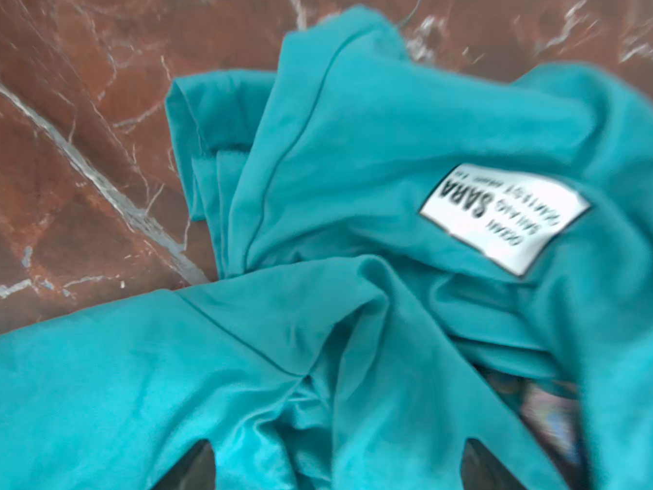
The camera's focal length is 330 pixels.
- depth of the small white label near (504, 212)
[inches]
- ~4.5 inches
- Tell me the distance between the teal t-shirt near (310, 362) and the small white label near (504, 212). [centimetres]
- ~8.6 centimetres
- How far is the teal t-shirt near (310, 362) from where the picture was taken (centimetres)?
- ~12.0 centimetres
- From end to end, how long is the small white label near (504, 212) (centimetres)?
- ~4.3 centimetres
